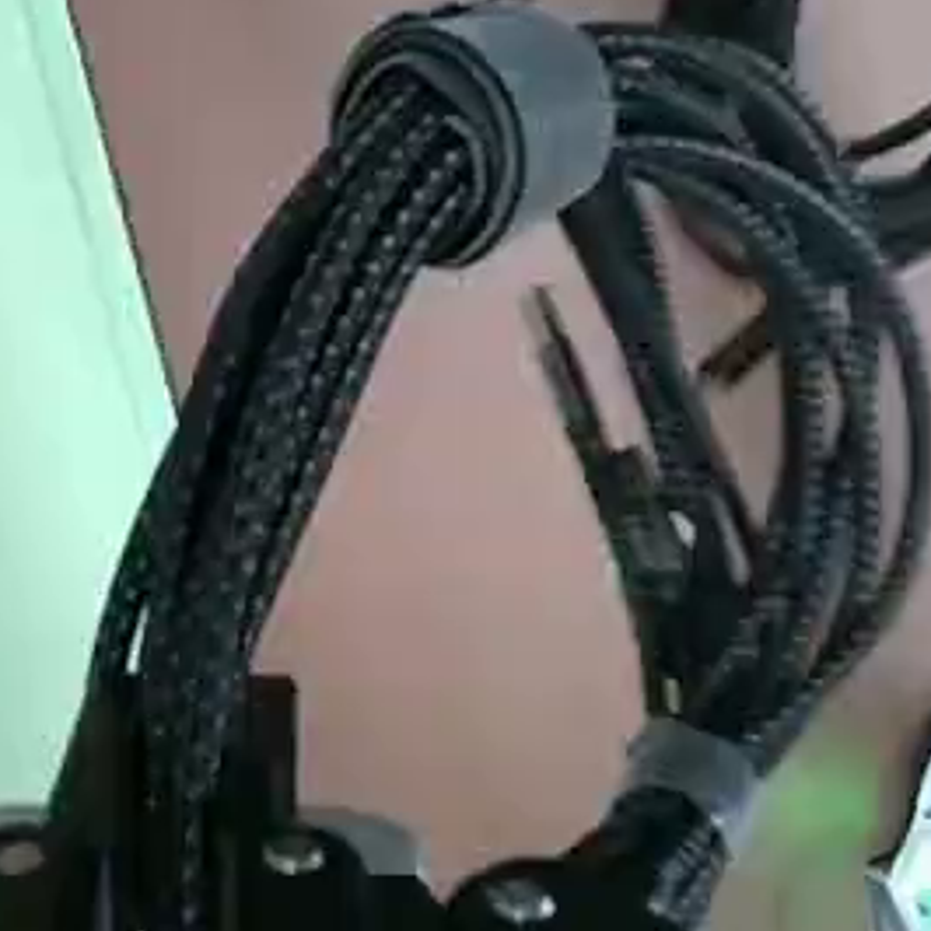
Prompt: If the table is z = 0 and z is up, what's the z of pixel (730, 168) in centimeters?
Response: about 36.0 centimetres

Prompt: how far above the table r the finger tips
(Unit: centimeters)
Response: about 35.1 centimetres

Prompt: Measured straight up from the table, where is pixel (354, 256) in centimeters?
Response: about 36.3 centimetres

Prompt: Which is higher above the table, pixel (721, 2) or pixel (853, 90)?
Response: pixel (721, 2)

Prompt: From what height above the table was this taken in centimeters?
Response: about 49.5 centimetres

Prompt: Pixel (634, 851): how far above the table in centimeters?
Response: about 36.0 centimetres

